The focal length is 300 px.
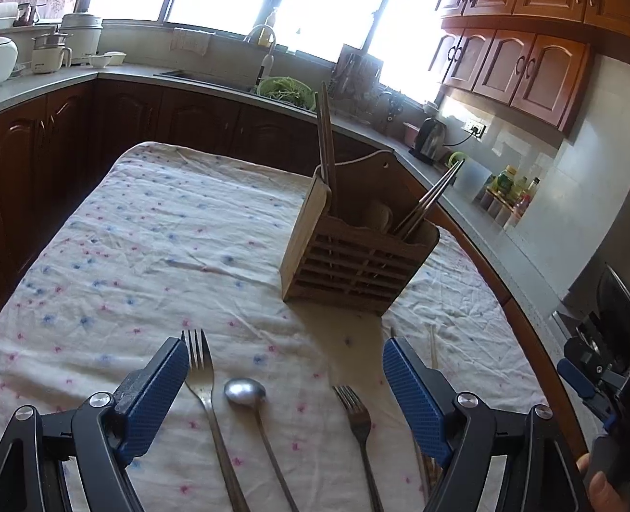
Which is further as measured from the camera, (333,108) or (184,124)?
(333,108)

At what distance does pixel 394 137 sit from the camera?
5.433 ft

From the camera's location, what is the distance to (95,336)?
199mm

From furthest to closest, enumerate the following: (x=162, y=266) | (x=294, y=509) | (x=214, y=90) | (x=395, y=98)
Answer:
(x=395, y=98) > (x=214, y=90) > (x=162, y=266) > (x=294, y=509)

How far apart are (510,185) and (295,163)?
3.398 ft

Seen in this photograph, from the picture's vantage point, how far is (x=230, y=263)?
1.138 ft

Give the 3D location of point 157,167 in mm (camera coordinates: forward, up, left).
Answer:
(464, 163, 279)

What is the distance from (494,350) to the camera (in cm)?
42.9

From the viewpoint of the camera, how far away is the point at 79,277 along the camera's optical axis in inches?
9.19

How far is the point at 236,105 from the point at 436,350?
1.160 m

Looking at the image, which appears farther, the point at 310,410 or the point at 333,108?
the point at 333,108

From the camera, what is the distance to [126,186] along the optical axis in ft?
1.261

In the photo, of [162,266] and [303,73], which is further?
[303,73]

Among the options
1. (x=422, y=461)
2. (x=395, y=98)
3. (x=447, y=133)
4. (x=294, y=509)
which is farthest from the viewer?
(x=447, y=133)

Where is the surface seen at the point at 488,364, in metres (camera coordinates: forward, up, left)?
(0.393, -0.169, -0.283)

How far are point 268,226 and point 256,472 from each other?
0.338 m

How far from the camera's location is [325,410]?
0.806ft

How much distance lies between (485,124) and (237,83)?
57.09 inches

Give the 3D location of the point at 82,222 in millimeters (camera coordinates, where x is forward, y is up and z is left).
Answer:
(289, 45, 291)

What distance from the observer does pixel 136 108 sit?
1.012m

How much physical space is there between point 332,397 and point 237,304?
0.137 m

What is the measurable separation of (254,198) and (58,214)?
3.653 ft

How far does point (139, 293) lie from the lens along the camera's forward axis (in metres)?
0.257
